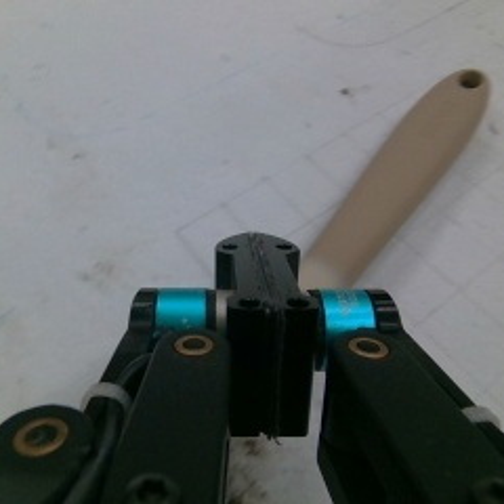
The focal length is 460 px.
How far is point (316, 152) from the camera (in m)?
0.175
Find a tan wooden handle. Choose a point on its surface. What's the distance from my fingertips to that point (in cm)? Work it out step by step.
Where the fingertips would meet: at (246, 281), depth ≈ 11.4 cm
Tan wooden handle: at (431, 133), depth ≈ 16.6 cm
Forward = object depth - fingertip depth = 16.6 - 11.4 = 5.2 cm
Right of the fingertips ≈ 7.2 cm
Down from the fingertips ≈ -5.1 cm
Distance = √(forward² + right² + down²) = √(5.2² + 7.2² + (-5.1)²) = 10.2 cm
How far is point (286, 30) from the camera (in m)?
0.220
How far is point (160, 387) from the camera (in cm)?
5.8
